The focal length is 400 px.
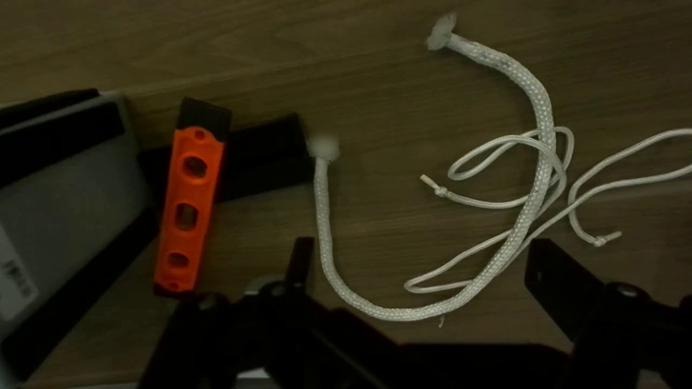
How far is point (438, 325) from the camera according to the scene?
1.548 feet

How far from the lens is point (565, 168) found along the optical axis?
382 millimetres

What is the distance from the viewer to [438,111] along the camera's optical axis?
0.37 m

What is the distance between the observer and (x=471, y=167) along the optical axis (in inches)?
15.17

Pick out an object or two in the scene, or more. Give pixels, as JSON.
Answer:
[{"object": "thin white cord", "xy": [481, 202]}]

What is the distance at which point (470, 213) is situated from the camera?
0.41 m

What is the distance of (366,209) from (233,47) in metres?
0.20

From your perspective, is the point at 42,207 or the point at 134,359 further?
the point at 134,359

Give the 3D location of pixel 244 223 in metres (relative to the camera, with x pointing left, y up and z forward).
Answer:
(0.110, -0.029, 0.424)

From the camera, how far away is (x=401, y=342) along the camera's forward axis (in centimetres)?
48.5

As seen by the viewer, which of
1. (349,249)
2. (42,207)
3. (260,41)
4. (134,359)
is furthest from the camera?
(134,359)

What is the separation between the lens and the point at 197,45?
1.154ft

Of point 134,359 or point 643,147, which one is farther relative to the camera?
point 134,359

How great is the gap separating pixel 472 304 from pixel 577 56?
0.28 metres

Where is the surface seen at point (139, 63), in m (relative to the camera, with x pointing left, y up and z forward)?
(0.189, 0.121, 0.360)

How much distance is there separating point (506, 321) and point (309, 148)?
308mm

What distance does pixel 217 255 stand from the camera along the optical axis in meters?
0.44

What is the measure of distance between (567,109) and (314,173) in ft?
0.79
